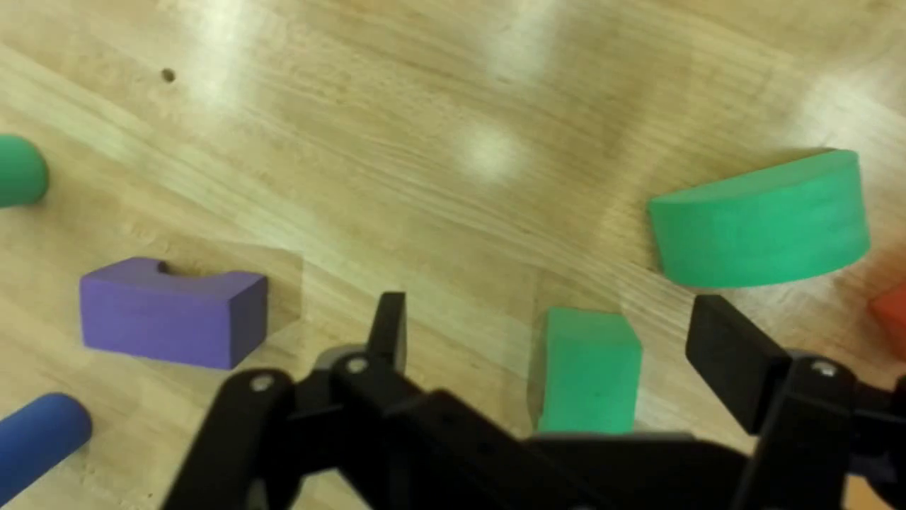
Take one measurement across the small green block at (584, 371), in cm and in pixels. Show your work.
True span ≈ 3.8 cm
Endpoints: (547, 369), (639, 376)
Apparent span = √((639 - 547)² + (376 - 369)²) = 92 px
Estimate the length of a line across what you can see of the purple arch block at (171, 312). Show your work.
True span ≈ 4.0 cm
Endpoints: (165, 361), (177, 275)
Apparent span = √((177 - 165)² + (361 - 275)²) = 87 px
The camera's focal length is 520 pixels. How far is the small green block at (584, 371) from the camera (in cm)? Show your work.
Distance = focal length × true span / apparent span = 520 × 3.8 / 92 = 21.5 cm
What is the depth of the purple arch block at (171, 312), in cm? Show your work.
Distance = focal length × true span / apparent span = 520 × 4.0 / 87 = 23.9 cm
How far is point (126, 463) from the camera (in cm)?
31.8
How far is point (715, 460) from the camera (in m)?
0.09
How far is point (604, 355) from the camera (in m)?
0.22
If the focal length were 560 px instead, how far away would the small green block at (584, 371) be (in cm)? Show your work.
Distance = focal length × true span / apparent span = 560 × 3.8 / 92 = 23.1 cm
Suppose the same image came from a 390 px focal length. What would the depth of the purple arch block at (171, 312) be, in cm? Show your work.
Distance = focal length × true span / apparent span = 390 × 4.0 / 87 = 17.9 cm
